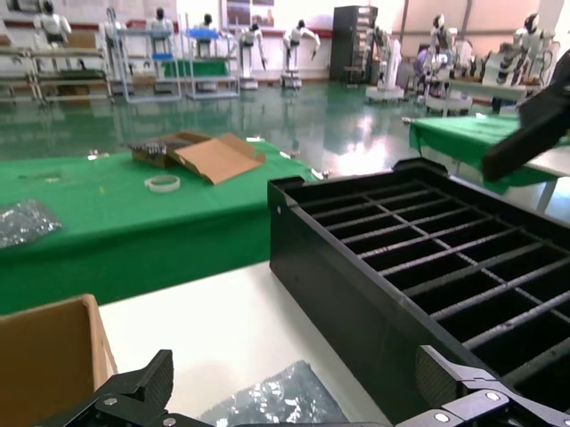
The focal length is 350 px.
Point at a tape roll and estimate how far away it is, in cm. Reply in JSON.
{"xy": [163, 182], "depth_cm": 98.2}
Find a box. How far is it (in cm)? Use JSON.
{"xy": [56, 358], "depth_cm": 30.7}
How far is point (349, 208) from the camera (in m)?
0.54
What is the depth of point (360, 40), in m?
7.24
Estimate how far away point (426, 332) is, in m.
0.29
